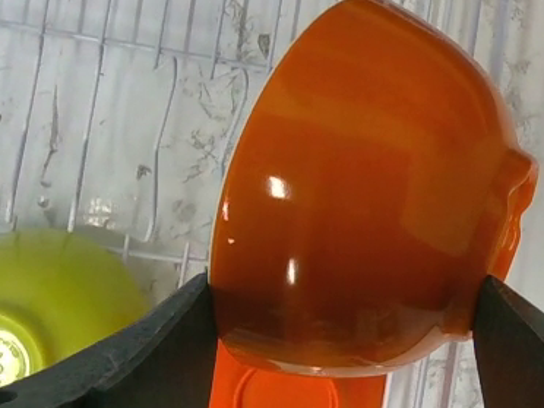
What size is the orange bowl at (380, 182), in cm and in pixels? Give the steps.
Real span ≈ 9.1 cm
Opposite edges: (317, 372), (432, 28)
Span in the image = √((432 - 317)² + (372 - 28)²) = 363 px
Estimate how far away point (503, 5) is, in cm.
34.5
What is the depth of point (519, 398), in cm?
10.7
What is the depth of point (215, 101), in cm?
32.9
